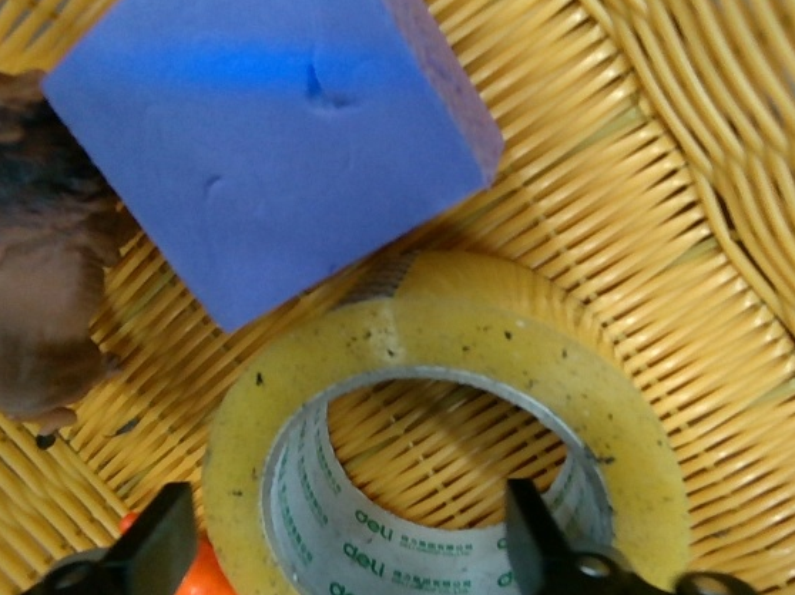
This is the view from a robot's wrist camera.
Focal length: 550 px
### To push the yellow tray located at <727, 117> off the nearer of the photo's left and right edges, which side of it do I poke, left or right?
Left

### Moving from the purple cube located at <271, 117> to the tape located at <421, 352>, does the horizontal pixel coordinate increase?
Yes

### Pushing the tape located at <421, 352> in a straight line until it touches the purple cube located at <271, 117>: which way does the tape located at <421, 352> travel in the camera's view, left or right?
Left

